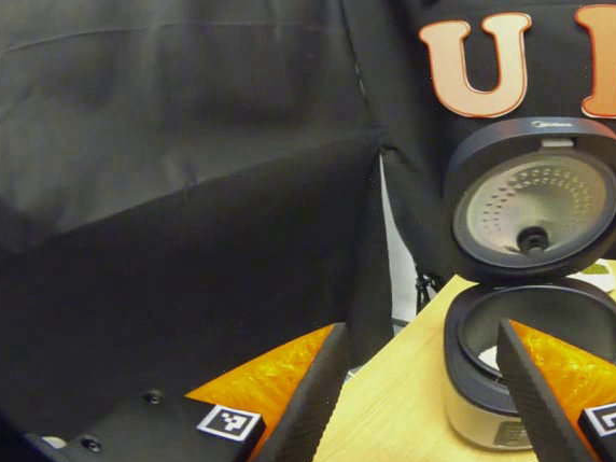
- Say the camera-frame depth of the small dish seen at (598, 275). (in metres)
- 0.528 m
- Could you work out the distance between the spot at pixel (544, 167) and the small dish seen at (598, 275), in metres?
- 0.480 m
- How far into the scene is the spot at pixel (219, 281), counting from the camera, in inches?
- 30.0 in
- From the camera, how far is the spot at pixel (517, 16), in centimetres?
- 55.1 cm
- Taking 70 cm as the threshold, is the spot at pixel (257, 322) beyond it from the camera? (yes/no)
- yes
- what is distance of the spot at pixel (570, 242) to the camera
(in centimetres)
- 33.6 cm
